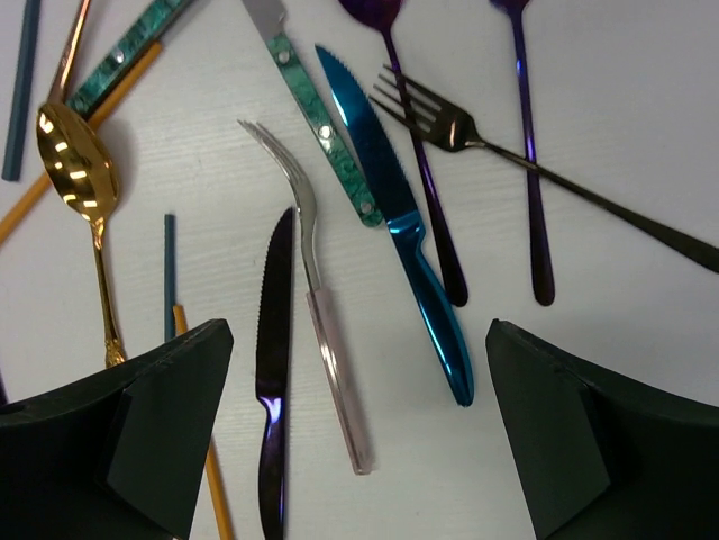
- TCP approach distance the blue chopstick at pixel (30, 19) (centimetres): 19
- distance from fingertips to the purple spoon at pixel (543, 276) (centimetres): 14
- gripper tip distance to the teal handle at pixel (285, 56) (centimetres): 17
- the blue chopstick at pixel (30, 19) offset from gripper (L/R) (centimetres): 19 to the left
